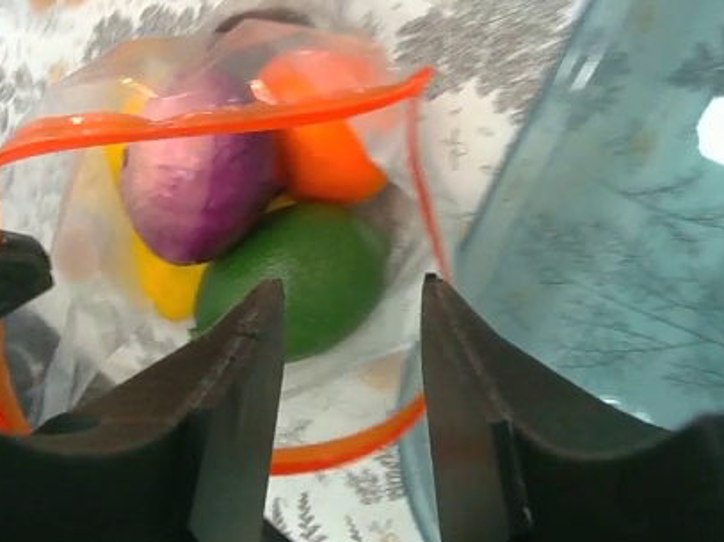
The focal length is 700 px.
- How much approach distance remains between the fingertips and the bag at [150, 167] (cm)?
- 9.1 cm
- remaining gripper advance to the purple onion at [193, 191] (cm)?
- 8.4 cm
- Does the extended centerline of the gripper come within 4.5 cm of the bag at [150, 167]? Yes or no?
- no
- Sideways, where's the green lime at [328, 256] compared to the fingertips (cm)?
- left: 1.1 cm
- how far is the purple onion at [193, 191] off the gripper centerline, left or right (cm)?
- left: 5.8 cm
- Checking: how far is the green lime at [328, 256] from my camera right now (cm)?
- 28.3 cm
